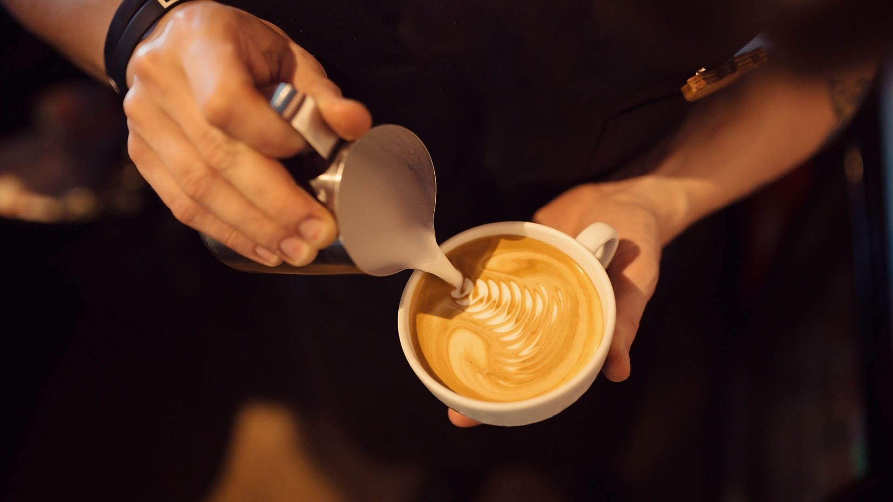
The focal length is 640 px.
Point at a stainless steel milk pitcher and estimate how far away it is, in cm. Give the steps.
Location: (357, 194)
Edge pixels: (350, 273), (369, 129)
Size in the image = √((369 − 350)² + (273 − 129)²) = 145 px
True size ≈ 6.8 cm
Depth = focal length × true size / size in the image = 640 × 6.8 / 145 = 30.0 cm
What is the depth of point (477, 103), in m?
0.401
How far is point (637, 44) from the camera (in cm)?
34.1
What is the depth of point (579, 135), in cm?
39.7
